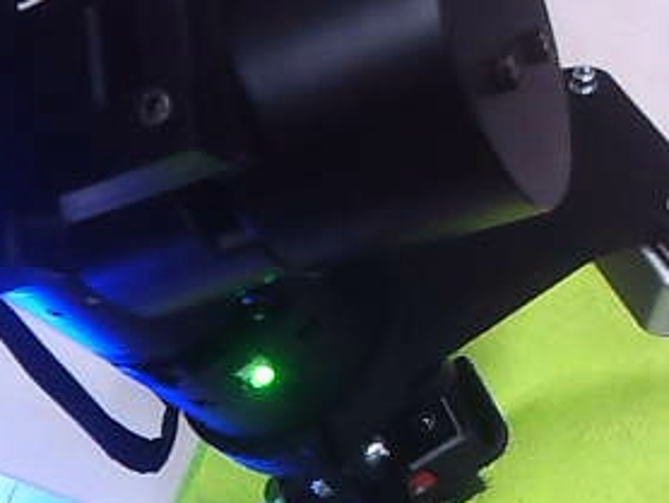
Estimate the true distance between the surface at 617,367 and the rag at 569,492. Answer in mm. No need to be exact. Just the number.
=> 44
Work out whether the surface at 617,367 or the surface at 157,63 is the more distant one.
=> surface at 617,367
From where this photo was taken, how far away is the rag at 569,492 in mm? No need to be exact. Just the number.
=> 343
